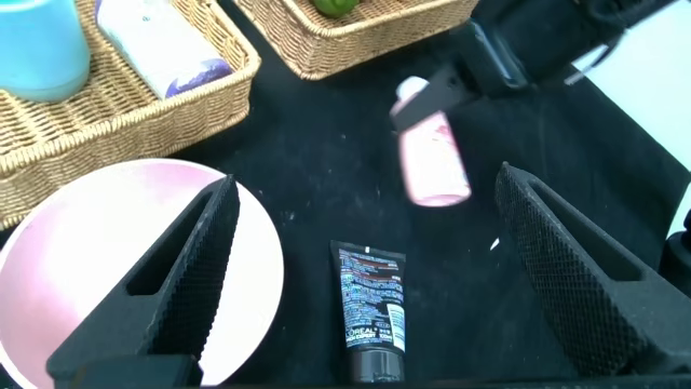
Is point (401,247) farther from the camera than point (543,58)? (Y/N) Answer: Y.
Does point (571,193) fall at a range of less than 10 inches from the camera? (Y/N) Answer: N.
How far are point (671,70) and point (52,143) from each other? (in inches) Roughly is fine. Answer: 34
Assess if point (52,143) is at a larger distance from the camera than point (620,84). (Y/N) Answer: N.
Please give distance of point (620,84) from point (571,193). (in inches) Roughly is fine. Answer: 13
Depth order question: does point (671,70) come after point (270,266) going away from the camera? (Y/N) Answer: Y.
